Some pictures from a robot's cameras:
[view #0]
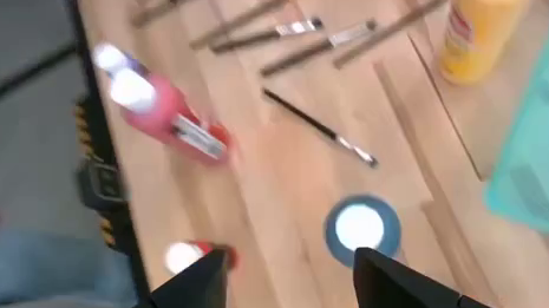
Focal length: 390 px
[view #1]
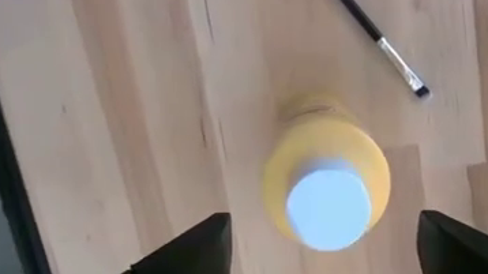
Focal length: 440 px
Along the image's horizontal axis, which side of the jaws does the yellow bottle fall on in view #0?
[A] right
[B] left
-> A
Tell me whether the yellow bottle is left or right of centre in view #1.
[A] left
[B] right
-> B
